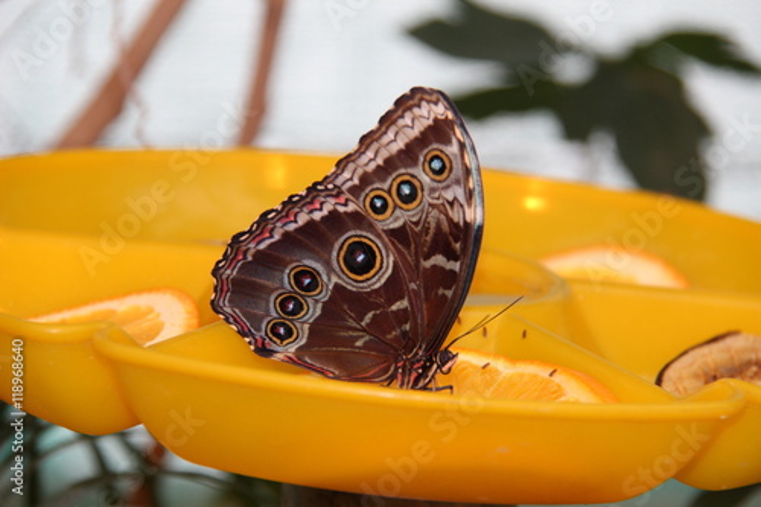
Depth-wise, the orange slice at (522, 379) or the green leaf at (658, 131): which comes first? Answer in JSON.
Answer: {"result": "orange slice"}
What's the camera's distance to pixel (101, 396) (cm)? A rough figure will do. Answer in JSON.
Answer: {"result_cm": 43}
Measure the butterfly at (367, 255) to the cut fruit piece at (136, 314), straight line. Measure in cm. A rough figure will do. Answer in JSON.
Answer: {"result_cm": 8}
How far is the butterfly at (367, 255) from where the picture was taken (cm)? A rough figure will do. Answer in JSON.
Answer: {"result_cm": 51}
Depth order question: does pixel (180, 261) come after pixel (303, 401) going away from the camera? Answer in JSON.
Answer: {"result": true}
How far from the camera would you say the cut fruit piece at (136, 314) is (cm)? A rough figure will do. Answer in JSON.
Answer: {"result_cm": 52}
